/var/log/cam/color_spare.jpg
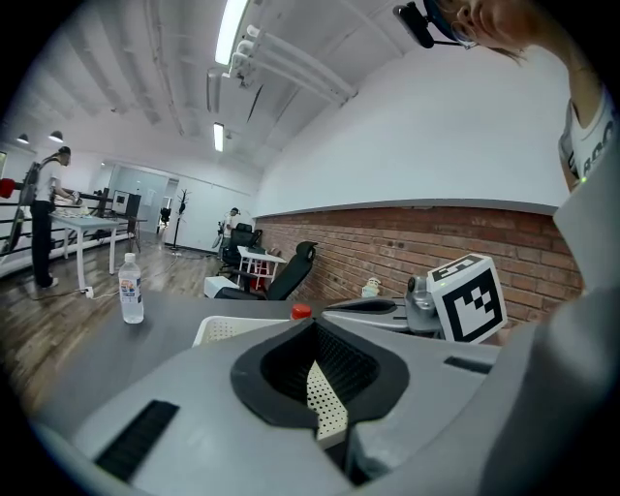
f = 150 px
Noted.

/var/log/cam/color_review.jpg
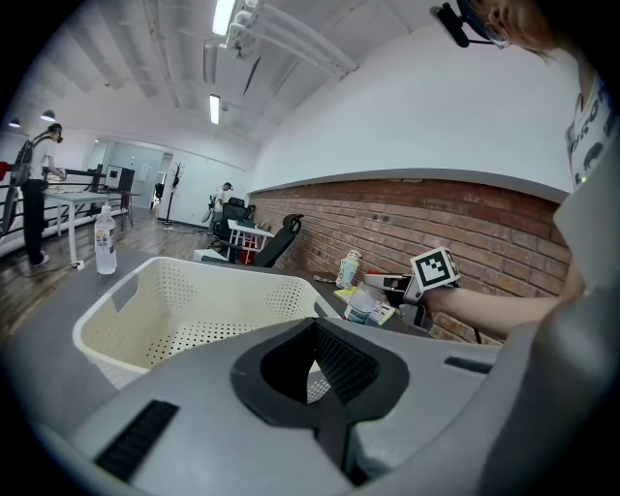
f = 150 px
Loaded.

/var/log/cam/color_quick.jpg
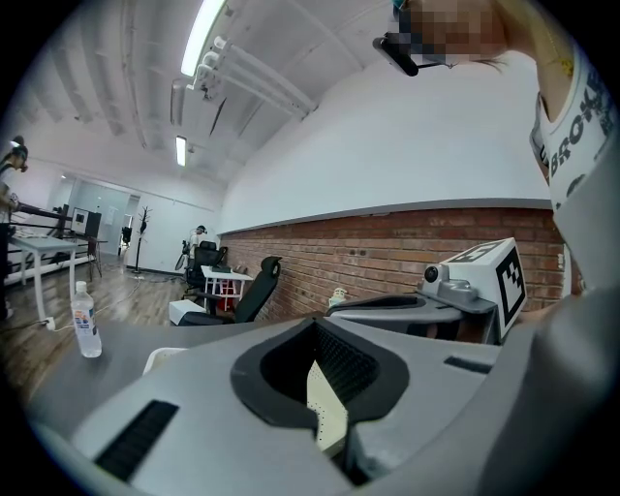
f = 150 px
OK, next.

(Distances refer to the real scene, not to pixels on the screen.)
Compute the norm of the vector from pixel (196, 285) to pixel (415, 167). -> approx 3150 mm
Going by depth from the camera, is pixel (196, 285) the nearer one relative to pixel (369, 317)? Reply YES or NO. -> NO
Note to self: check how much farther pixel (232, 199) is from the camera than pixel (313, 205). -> Pixel (232, 199) sits 2112 mm further back.
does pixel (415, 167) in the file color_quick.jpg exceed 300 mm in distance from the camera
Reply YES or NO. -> YES
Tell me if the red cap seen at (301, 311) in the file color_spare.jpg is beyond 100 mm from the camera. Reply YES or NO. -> YES
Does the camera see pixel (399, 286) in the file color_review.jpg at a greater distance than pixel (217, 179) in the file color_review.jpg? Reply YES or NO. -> NO
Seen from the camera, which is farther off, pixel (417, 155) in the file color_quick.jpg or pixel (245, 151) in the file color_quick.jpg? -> I think pixel (245, 151) in the file color_quick.jpg.
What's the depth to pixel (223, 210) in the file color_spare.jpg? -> 4072 mm or so.
